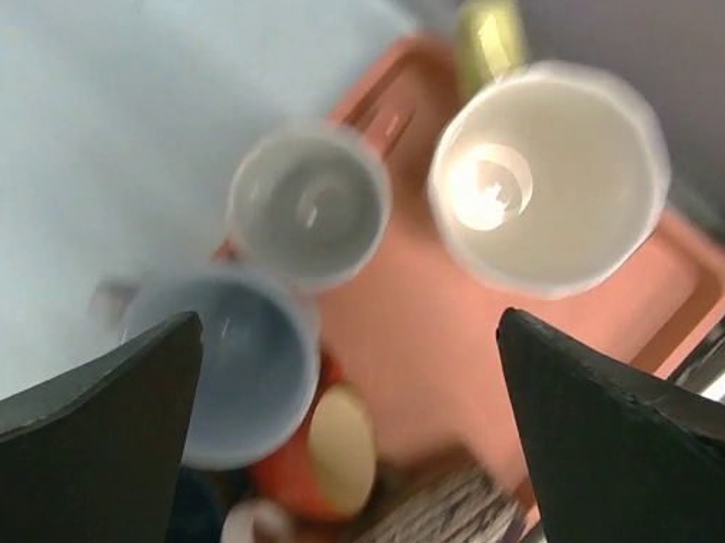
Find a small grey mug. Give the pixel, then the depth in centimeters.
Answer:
[309,203], 28.7 centimeters

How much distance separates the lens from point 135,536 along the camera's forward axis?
0.344 ft

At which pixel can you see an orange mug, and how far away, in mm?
(319, 462), 273 mm

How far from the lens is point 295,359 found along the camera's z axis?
0.238 meters

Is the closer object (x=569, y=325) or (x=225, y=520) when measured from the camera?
(x=225, y=520)

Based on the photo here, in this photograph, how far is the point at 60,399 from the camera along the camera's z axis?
8.6cm

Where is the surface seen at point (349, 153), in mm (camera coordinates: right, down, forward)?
(-6, -51, 240)

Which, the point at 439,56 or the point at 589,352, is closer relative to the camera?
the point at 589,352

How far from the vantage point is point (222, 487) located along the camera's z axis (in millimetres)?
282

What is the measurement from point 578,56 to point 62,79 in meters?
0.325

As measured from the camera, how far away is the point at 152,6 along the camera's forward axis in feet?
1.097

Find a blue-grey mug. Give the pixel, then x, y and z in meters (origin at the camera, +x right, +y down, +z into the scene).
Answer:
[225, 362], at (-0.064, 0.042, 0.260)

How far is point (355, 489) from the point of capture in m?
0.286

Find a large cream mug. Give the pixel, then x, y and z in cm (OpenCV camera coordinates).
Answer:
(548, 176), at (8.8, -4.5, 26.4)

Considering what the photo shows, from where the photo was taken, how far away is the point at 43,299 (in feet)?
1.151

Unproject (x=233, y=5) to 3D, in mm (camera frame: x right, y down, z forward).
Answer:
(-78, -161, 331)

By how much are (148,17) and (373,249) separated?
0.742 ft

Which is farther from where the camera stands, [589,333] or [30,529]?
[589,333]

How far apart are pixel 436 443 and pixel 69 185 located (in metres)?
0.275

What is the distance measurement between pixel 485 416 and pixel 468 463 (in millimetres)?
35

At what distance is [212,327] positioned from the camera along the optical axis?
0.838ft
